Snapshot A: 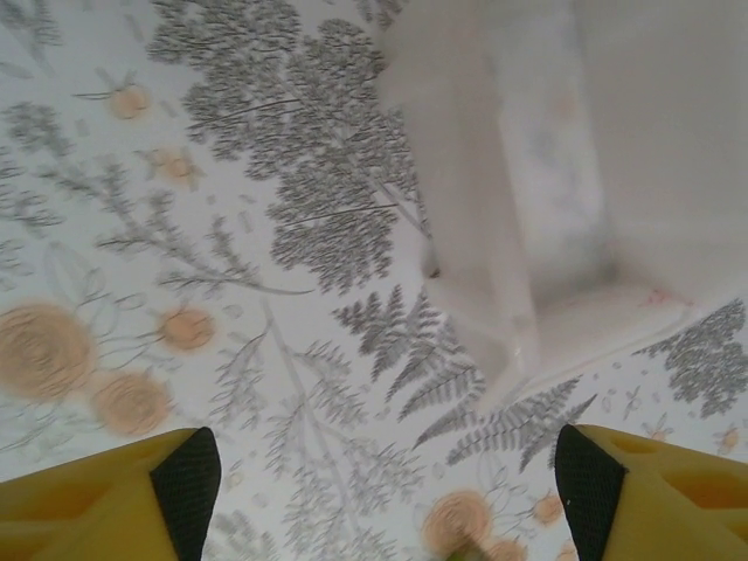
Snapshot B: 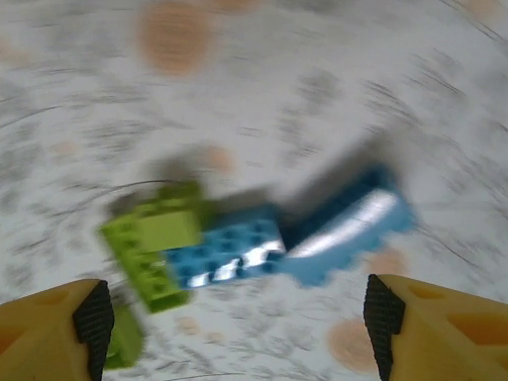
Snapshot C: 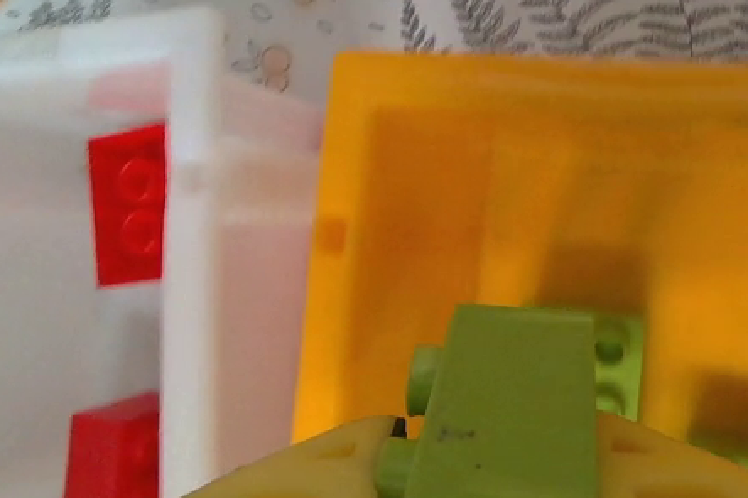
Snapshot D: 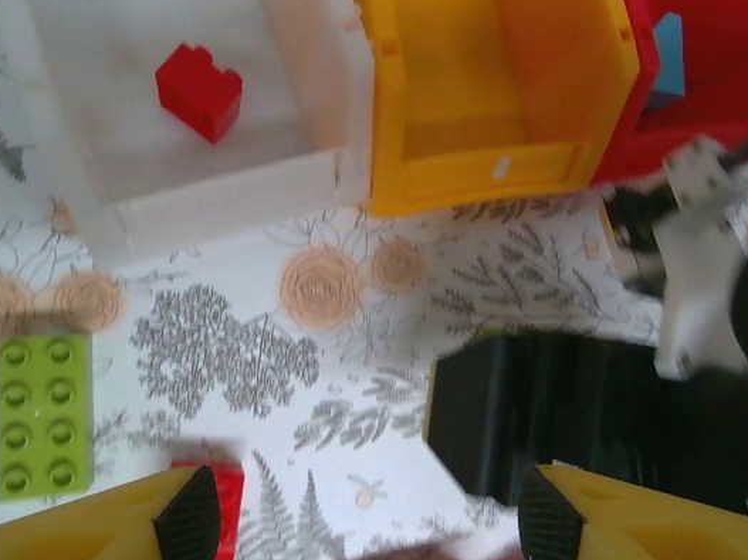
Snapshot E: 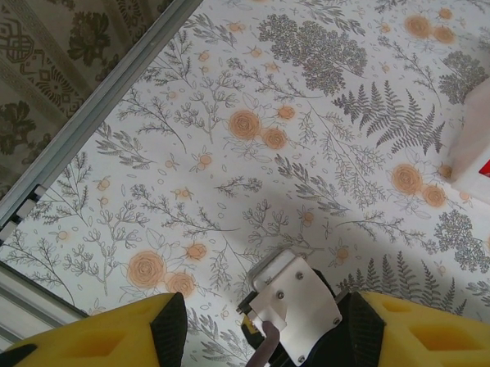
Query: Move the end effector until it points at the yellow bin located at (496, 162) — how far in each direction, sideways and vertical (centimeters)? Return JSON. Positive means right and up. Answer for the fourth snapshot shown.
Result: {"right_cm": 6, "up_cm": 1}
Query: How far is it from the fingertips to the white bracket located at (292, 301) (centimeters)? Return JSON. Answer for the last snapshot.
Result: {"value_cm": 15}
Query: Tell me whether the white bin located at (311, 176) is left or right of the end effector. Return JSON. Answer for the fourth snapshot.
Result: {"value": "left"}
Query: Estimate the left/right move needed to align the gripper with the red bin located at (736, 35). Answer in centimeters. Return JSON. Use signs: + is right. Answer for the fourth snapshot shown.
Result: {"right_cm": 21}
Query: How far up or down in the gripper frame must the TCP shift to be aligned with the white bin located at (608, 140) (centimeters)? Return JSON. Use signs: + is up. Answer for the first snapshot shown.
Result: {"up_cm": 4}
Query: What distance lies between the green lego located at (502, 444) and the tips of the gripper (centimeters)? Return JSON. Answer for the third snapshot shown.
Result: {"value_cm": 3}
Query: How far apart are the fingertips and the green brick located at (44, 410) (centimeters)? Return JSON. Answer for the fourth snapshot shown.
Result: {"value_cm": 18}
